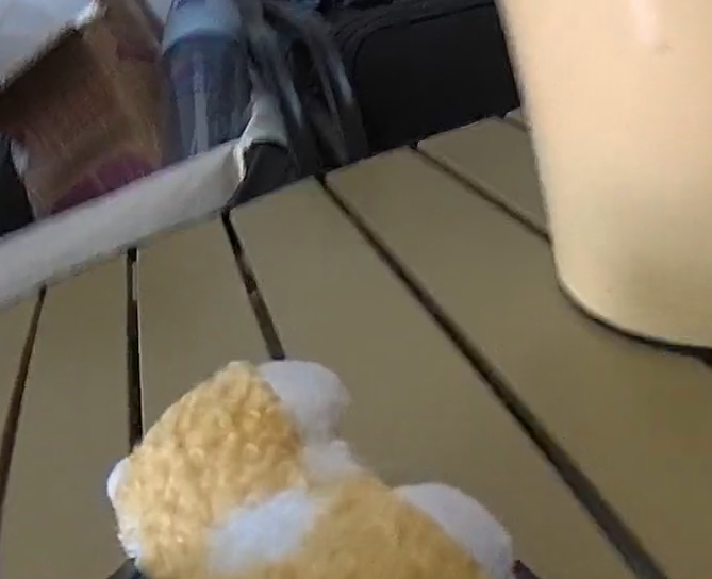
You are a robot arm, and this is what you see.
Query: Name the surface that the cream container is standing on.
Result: The tan slatted table
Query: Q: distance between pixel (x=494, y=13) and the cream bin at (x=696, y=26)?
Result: roughly 525 mm
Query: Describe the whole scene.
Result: A yellow and white plush toy is in the foreground over a tan slatted table, with a smooth cream container standing at the right. Behind the table's pale edge is a blurry background with what looks like a brown cardboard box, a bluish see-through object and some dark items.
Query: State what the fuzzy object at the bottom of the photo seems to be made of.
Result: It seems to be made of soft, fluffy plush fabric.
